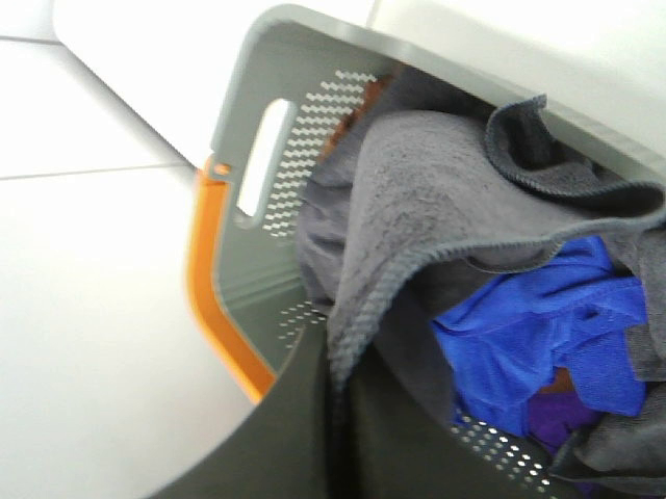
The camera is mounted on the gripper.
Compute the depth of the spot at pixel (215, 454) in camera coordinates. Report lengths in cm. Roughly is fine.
7
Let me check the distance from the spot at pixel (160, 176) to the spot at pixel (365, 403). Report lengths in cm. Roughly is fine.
68
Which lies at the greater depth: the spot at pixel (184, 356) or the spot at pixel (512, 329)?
spot at pixel (184, 356)
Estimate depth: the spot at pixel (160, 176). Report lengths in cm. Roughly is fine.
71
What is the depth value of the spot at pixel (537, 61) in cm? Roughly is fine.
40
